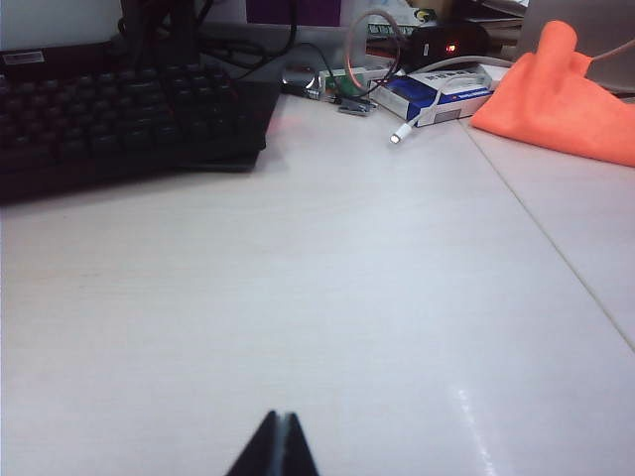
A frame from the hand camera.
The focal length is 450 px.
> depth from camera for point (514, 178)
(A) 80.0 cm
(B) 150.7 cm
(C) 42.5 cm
C
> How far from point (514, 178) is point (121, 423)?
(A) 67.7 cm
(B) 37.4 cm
B
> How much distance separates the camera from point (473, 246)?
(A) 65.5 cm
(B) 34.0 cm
B
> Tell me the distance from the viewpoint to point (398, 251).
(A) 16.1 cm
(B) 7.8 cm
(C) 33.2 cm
C
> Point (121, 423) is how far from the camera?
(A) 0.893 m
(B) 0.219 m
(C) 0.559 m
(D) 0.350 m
B
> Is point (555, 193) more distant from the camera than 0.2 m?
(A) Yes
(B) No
A
